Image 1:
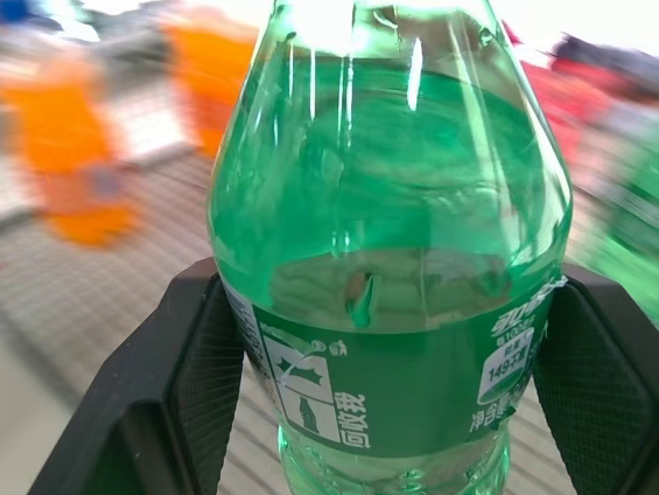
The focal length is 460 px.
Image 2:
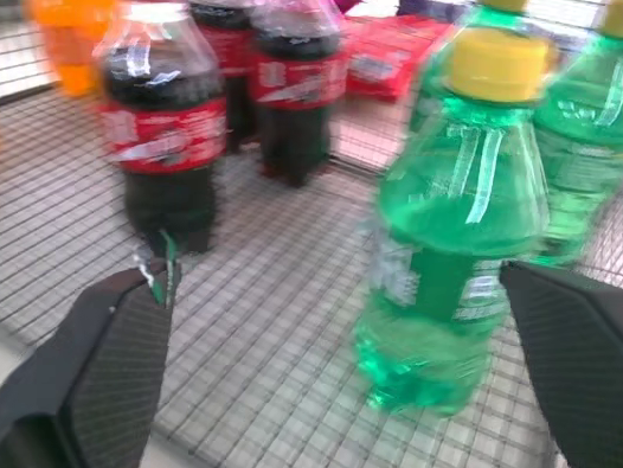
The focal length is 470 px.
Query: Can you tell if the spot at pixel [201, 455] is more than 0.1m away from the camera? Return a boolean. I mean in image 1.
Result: false
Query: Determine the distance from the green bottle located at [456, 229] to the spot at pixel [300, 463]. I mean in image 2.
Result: 0.119m
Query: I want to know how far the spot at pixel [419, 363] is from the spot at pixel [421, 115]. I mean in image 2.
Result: 0.150m
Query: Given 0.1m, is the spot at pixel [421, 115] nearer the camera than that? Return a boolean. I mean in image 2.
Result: false
